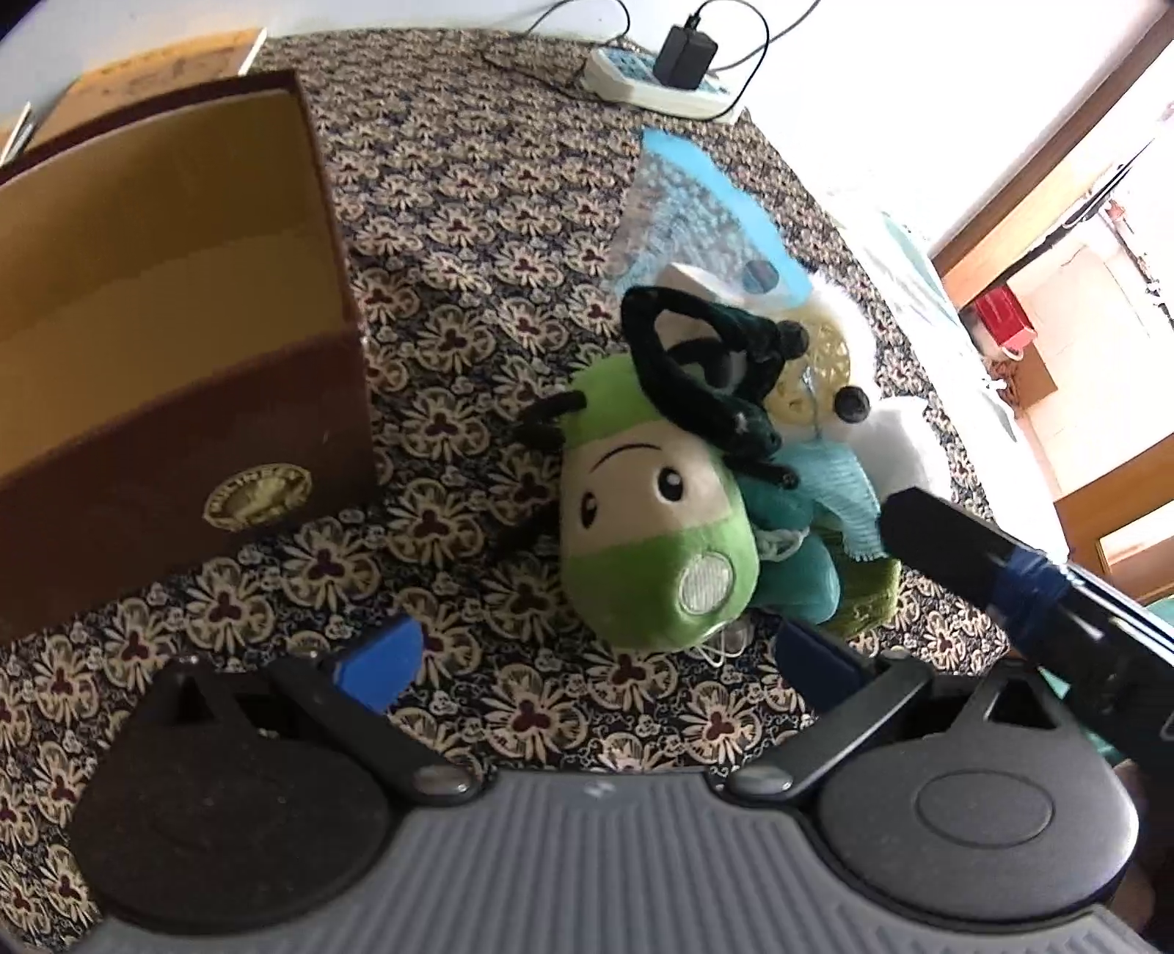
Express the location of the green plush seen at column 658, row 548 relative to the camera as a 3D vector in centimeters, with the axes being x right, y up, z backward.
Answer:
(1.8, -2.1, -18.9)
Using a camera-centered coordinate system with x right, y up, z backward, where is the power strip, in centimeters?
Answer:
(0.8, 40.7, -42.5)
